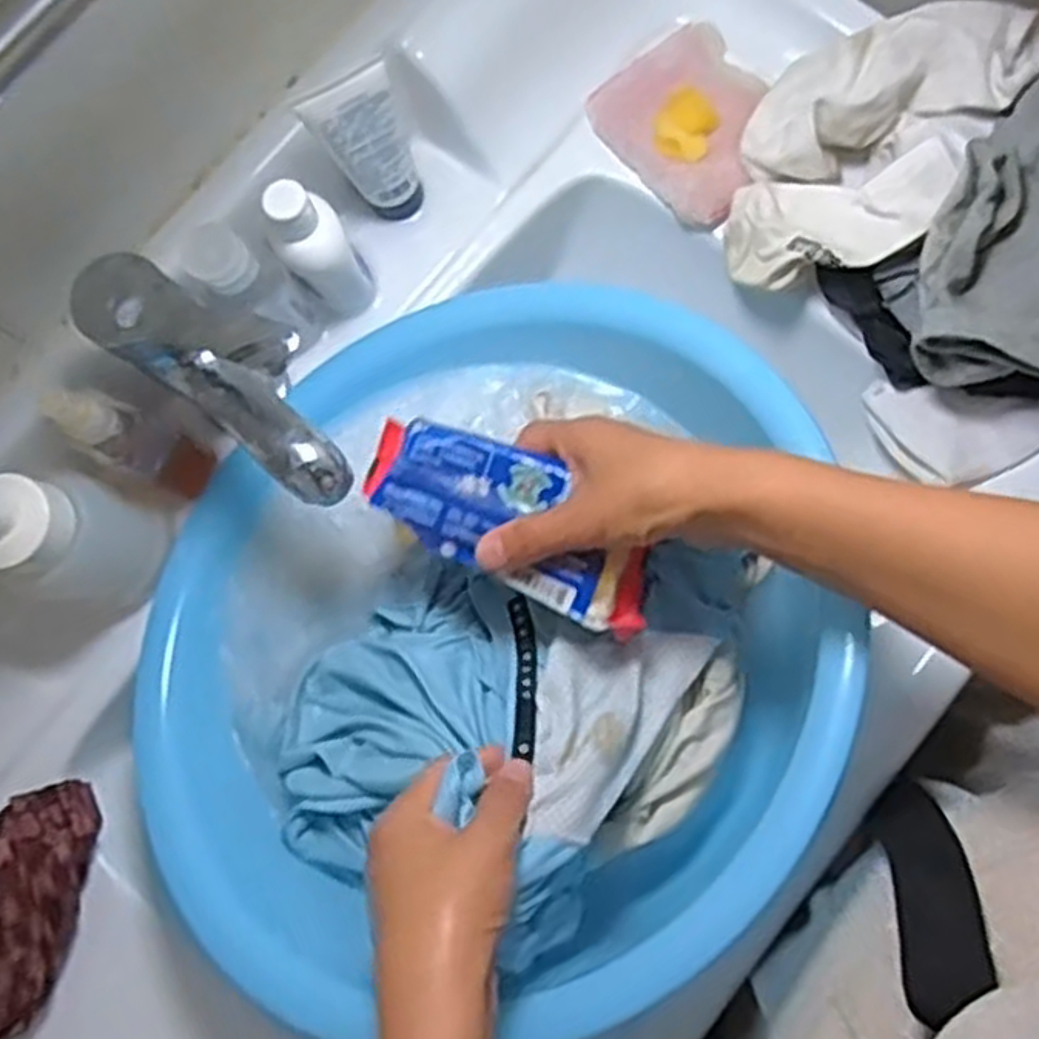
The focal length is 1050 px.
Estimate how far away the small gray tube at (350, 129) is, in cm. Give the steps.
Edge pixels: (337, 79), (410, 217)
Real size ≈ 8.5 cm
Apparent size = √((410 - 337)² + (217 - 79)²) = 156 px
Distance from the camera = focal length · real size / apparent size = 1050 · 8.5 / 156 = 57.2 cm
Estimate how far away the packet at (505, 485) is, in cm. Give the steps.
Edge pixels: (376, 446), (646, 581)
Real size ≈ 14.4 cm
Apparent size = √((646 - 376)² + (581 - 446)²) = 302 px
Distance from the camera = focal length · real size / apparent size = 1050 · 14.4 / 302 = 50.1 cm
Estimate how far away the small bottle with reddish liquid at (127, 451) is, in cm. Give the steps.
Edge pixels: (39, 409), (213, 469)
Real size ≈ 9.3 cm
Apparent size = √((213 - 39)² + (469 - 409)²) = 184 px
Distance from the camera = focal length · real size / apparent size = 1050 · 9.3 / 184 = 53.1 cm
